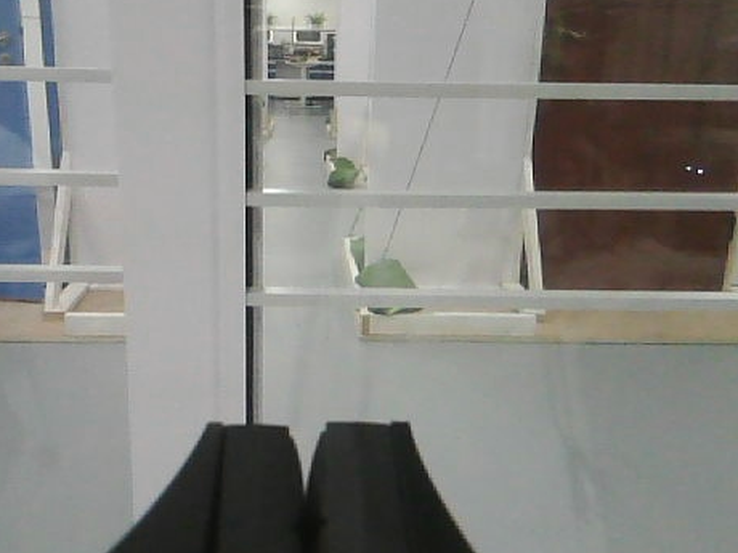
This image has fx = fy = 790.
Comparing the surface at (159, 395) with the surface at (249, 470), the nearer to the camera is the surface at (249, 470).
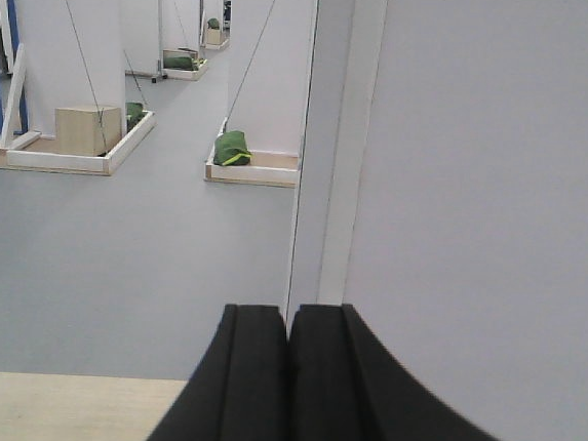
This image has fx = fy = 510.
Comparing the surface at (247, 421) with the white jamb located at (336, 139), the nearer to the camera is the surface at (247, 421).
